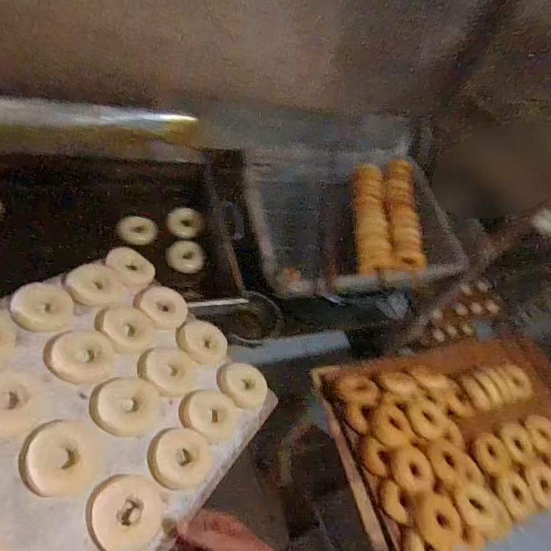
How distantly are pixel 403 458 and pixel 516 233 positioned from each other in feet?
2.586

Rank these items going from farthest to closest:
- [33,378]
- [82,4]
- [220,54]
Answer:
[220,54] > [82,4] > [33,378]

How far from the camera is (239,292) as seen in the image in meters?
1.164

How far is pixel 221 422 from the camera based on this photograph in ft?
2.180

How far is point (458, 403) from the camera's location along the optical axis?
40.63 inches

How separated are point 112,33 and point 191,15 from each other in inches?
7.71

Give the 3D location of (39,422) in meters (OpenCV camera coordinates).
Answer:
(-0.302, 0.189, 0.531)

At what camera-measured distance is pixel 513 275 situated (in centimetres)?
128.5

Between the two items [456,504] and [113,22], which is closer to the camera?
[456,504]

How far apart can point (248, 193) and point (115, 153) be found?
369 mm

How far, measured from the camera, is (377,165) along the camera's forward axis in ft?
3.992

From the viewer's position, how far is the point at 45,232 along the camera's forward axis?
108.7 cm

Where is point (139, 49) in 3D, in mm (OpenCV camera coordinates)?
(-341, -569, 1042)

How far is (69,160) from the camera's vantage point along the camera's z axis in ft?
3.506

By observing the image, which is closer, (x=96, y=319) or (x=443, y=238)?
(x=96, y=319)

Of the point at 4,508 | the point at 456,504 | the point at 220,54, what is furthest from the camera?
the point at 220,54

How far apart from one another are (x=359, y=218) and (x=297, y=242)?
191mm

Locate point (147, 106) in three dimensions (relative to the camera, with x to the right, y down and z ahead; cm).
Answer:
(-34.6, -45.6, 111.7)

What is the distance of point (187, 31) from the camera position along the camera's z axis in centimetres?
104.2

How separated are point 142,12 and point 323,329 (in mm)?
960

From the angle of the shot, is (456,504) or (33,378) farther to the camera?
(456,504)

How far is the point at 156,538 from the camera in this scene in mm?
515

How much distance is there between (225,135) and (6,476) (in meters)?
0.933
